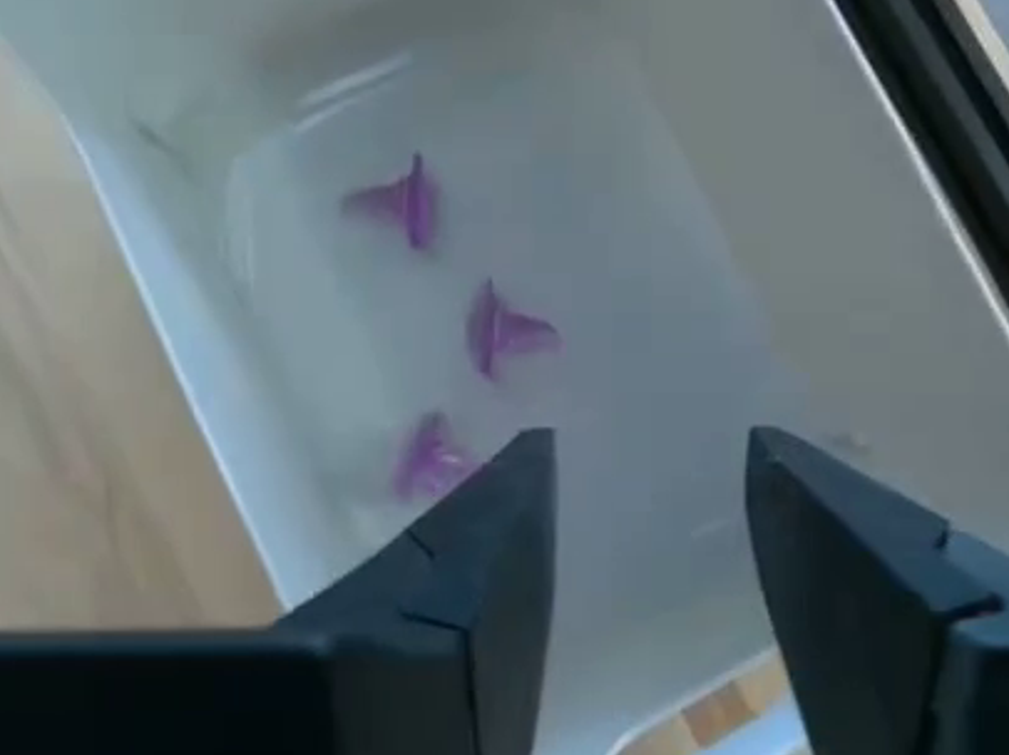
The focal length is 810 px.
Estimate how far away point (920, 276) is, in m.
0.16
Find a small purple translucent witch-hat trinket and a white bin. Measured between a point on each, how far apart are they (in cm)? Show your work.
Small purple translucent witch-hat trinket: pixel (398, 202), depth ≈ 21.1 cm
White bin: pixel (567, 33), depth ≈ 22.5 cm
Gap across the image ≈ 6.6 cm
Depth gap = 22.5 − 21.1 = 1.4 cm
Total distance = √(gap across the image² + depth gap²) = √(6.6² + 1.4²) = 6.7 cm
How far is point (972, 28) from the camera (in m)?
0.23
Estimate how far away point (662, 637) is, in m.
0.20
